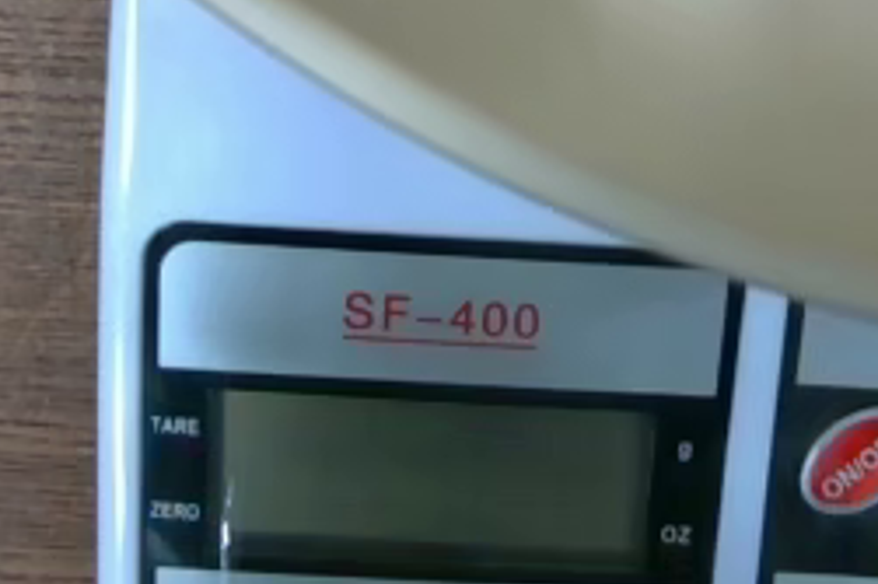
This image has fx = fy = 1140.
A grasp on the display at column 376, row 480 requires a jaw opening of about 20 mm.
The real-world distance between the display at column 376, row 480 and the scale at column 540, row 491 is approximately 19 mm.
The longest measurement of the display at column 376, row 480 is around 50 mm.
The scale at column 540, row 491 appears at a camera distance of 133 mm.
